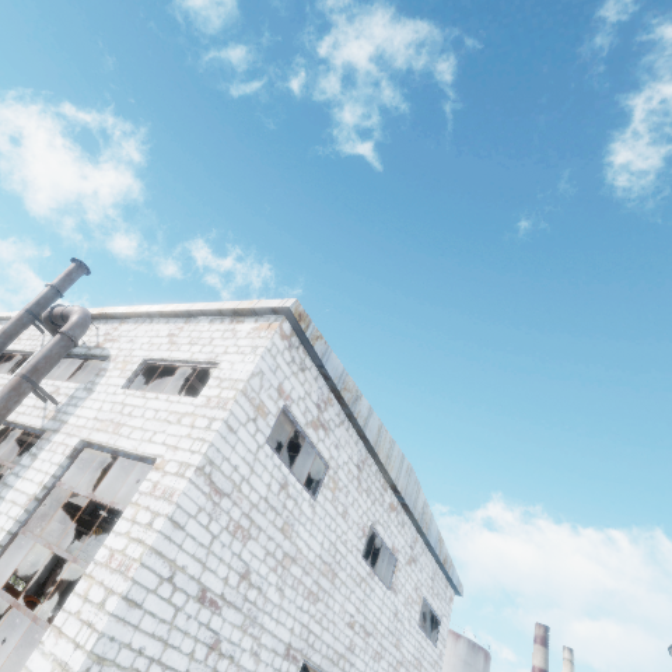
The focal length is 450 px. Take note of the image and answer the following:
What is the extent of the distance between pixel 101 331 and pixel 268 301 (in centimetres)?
674

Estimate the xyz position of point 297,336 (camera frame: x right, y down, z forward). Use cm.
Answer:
(-103, 3, 1145)

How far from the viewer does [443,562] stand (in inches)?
805

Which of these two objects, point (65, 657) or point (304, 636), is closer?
point (65, 657)

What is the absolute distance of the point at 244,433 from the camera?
9757 mm

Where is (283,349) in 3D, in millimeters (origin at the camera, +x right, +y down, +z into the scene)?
(-1331, 338, 10947)

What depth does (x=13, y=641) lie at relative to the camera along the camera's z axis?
24951mm

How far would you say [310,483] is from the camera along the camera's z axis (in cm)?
2025

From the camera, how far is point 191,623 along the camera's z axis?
8.58 metres

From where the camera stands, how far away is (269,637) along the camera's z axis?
34.8ft

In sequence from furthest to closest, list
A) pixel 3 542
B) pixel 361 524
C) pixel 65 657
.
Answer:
pixel 361 524
pixel 3 542
pixel 65 657

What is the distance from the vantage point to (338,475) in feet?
43.5

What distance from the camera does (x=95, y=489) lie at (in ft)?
119

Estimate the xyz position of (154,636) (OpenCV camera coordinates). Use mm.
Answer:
(-3126, 5104, 7873)

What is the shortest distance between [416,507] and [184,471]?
37.8ft

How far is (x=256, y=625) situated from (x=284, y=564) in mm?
1315

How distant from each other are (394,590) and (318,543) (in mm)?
5975

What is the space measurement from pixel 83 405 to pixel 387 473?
382 inches

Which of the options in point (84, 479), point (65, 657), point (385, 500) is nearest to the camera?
point (65, 657)

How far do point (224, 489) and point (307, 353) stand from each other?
399 cm

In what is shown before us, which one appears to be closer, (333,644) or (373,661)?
(333,644)

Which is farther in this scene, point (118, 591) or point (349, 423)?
point (349, 423)

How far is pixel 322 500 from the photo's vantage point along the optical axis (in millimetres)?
12554
